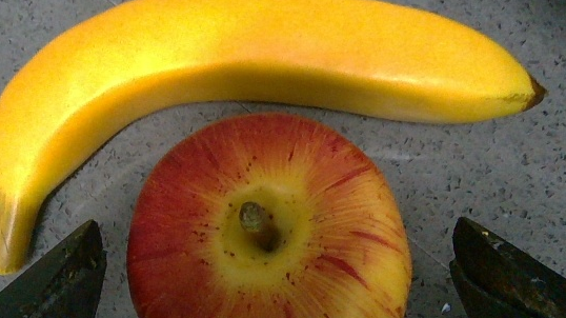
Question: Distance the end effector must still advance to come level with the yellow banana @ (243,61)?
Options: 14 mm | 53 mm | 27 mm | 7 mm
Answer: 53 mm

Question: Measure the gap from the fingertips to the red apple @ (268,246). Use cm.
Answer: 1.5 cm

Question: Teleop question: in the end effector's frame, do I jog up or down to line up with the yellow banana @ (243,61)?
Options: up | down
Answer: up

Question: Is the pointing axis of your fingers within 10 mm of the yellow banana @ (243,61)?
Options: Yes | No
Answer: No

